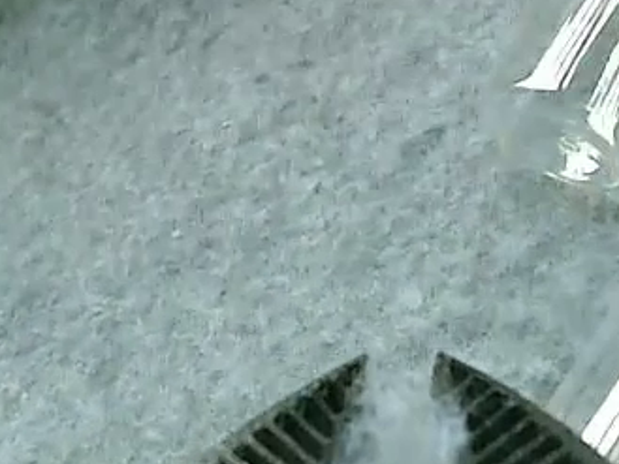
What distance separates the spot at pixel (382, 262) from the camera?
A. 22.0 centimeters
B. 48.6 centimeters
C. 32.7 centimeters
A
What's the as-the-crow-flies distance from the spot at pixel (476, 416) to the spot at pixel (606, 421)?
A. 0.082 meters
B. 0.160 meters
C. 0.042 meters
A
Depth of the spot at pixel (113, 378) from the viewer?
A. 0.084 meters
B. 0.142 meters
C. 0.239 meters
C
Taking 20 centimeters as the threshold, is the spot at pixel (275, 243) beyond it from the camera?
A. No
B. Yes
B
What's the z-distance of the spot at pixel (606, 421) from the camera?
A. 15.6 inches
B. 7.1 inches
B
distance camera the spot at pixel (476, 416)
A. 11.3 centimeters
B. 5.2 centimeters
A
